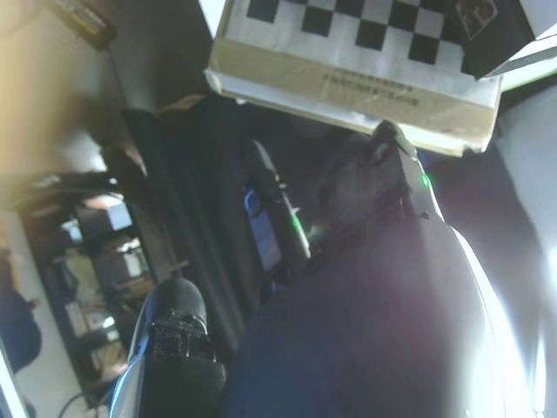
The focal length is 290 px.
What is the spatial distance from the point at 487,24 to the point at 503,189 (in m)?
0.439

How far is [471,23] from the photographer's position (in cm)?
14.0

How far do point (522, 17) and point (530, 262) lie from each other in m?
0.487

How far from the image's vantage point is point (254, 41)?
145 millimetres

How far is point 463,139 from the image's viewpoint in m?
0.144

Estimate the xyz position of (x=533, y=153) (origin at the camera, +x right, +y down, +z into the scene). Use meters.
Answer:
(0.346, -0.101, 0.416)

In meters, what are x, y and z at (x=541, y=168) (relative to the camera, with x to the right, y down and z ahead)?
(0.352, -0.078, 0.408)

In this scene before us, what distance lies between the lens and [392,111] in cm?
14.3

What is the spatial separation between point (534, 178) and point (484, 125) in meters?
0.382

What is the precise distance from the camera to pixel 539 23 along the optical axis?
114 mm

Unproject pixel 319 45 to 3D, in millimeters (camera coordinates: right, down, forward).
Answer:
(11, -91, 147)

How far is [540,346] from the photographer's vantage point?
498 millimetres

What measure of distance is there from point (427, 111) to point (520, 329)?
0.571 metres

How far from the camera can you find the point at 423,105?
145 mm

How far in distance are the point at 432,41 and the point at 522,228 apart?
453 millimetres

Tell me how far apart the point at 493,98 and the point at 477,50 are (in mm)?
25

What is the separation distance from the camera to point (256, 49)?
0.475ft

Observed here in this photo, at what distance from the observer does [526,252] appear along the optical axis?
1.557ft
